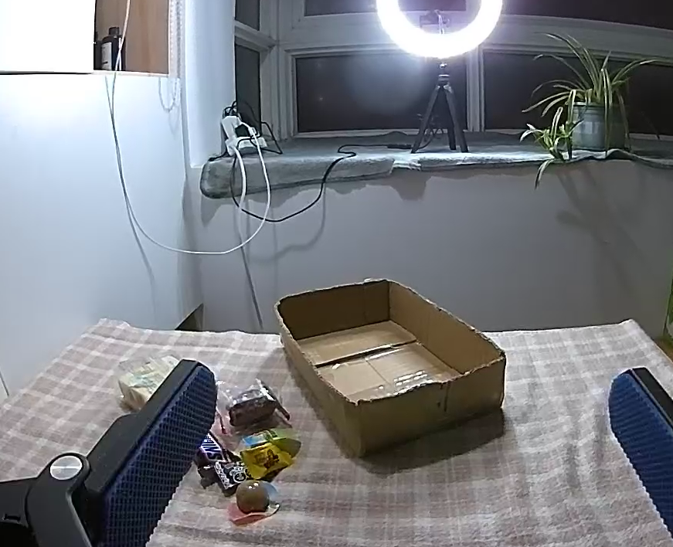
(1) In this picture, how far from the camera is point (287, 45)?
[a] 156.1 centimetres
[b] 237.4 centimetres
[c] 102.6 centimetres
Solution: [a] 156.1 centimetres
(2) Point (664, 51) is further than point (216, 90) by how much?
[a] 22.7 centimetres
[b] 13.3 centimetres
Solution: [a] 22.7 centimetres
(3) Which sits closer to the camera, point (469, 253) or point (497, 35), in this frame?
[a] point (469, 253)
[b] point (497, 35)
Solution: [a] point (469, 253)
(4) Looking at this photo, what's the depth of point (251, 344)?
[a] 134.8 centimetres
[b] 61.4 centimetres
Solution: [b] 61.4 centimetres
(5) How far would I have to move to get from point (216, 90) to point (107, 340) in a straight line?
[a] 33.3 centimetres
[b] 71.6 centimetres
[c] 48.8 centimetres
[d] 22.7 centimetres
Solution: [b] 71.6 centimetres
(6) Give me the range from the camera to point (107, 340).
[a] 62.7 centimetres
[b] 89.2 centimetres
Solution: [a] 62.7 centimetres
